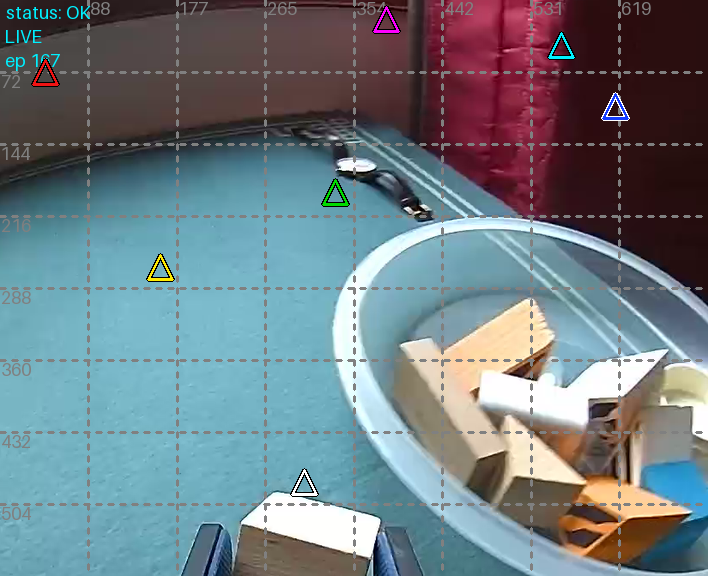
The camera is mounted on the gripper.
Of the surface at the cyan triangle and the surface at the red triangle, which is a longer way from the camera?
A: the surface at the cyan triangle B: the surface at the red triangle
B: the surface at the red triangle
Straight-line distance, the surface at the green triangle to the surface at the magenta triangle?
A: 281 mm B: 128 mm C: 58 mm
A: 281 mm
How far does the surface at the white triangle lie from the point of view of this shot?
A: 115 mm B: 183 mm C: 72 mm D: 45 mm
B: 183 mm
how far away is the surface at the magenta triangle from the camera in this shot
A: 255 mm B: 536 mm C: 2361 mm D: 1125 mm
B: 536 mm
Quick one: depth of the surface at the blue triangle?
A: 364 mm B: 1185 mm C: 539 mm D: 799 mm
A: 364 mm
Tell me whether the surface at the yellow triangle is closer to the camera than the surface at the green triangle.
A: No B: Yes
B: Yes
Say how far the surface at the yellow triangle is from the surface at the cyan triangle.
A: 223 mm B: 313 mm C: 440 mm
B: 313 mm
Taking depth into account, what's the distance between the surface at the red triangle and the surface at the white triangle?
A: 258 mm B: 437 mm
B: 437 mm
